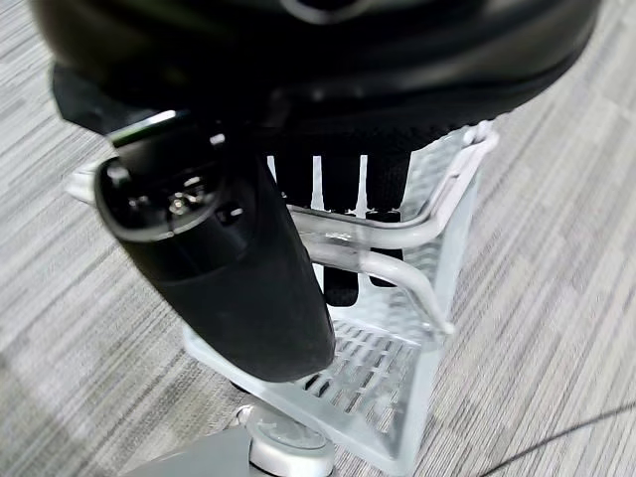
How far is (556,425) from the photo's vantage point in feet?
1.82

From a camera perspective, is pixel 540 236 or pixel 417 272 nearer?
pixel 417 272

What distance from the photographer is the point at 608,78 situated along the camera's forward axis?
0.86m

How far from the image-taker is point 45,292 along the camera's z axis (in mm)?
658

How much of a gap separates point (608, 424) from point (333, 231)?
784mm

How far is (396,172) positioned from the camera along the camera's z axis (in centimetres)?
10.8

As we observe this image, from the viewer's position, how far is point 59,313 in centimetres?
63.9

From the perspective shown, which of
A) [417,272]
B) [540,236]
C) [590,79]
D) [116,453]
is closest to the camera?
[417,272]

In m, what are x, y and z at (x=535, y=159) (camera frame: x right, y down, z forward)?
(0.549, -0.223, 0.754)

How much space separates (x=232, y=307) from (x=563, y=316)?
79.0 cm

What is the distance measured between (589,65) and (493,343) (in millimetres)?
913

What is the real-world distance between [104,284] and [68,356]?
154 millimetres

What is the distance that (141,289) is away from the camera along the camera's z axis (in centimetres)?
65.7

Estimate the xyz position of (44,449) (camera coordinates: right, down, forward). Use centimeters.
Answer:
(-50.5, 37.4, 54.0)

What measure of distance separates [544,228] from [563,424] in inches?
16.08

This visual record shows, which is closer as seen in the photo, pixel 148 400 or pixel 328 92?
pixel 328 92

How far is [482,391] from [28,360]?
2.984ft

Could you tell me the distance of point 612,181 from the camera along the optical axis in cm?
73.4

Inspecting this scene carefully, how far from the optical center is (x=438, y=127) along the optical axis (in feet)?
0.20

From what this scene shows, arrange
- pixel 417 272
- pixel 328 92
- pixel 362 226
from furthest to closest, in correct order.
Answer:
pixel 417 272 > pixel 362 226 > pixel 328 92

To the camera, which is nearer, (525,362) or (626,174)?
(525,362)

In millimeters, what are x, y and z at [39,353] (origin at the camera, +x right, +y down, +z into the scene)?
(-569, 216, 607)

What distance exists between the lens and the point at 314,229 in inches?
4.33
